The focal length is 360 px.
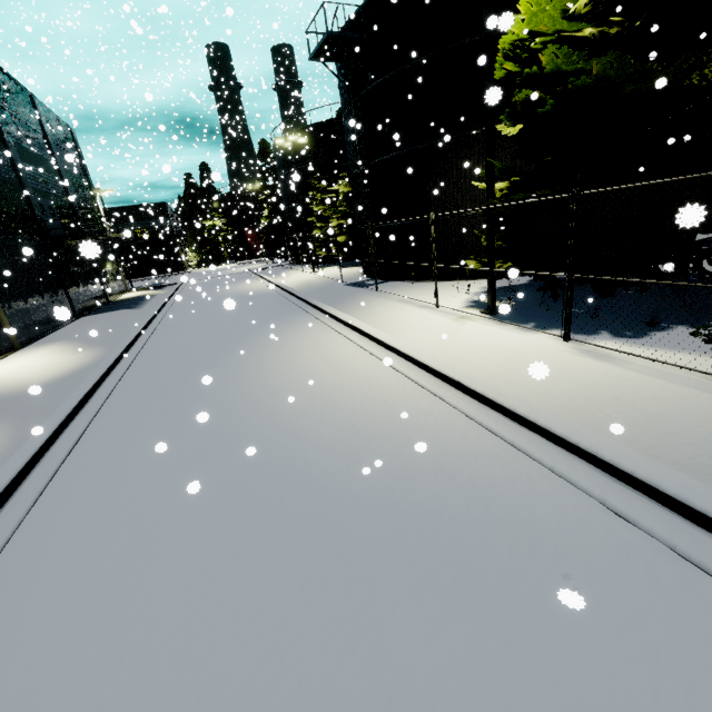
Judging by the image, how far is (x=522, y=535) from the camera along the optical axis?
361 centimetres

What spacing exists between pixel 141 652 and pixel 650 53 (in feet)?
44.2

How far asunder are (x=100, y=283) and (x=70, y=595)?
33.1 meters

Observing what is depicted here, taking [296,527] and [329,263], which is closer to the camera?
[296,527]

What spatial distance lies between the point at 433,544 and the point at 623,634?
1.57 metres

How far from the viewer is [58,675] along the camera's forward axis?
118 inches

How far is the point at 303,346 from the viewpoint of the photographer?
10.9 meters

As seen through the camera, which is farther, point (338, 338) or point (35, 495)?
point (338, 338)

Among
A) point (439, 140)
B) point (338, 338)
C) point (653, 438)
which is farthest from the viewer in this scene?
point (439, 140)

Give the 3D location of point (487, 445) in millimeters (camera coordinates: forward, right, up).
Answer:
(5082, 1882, -1278)

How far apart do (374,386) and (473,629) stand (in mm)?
4883

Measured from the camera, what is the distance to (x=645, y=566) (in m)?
3.14

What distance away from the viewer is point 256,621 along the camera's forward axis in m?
3.18

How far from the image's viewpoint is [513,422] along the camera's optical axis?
5402 mm

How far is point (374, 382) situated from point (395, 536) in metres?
4.06

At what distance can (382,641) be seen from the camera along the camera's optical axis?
2877 millimetres

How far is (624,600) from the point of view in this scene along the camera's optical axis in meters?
2.92

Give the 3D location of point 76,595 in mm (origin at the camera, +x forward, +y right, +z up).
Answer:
(3674, -2887, -2474)

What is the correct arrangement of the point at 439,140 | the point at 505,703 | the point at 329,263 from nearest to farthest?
1. the point at 505,703
2. the point at 439,140
3. the point at 329,263

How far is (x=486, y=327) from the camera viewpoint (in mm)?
9766

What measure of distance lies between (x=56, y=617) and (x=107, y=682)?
1101mm

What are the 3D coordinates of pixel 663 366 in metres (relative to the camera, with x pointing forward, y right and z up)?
(6.30, 5.44, -0.19)

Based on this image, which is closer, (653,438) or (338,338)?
(653,438)
